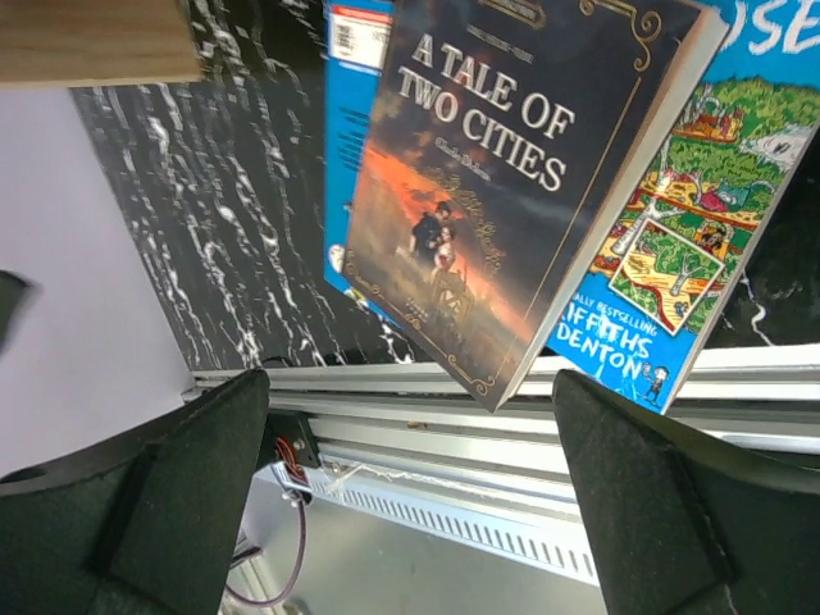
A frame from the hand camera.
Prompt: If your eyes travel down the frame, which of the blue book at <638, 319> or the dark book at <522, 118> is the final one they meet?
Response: the blue book

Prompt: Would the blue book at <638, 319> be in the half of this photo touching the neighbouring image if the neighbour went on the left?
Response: no

